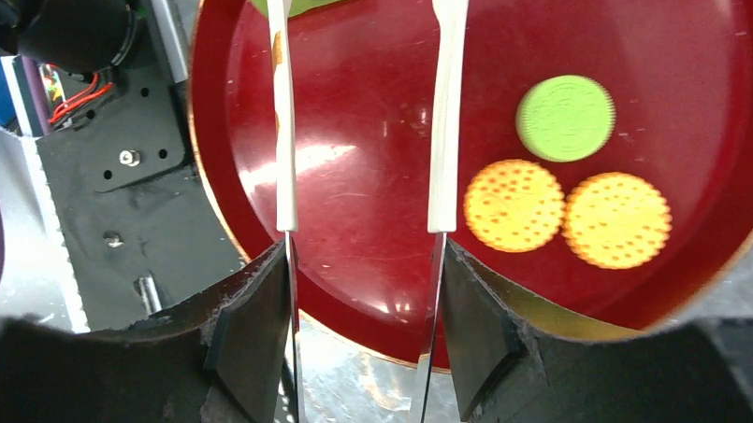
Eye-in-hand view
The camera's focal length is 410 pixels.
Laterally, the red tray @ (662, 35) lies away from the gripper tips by 15.1 cm right.
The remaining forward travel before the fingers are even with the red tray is 11.4 cm.
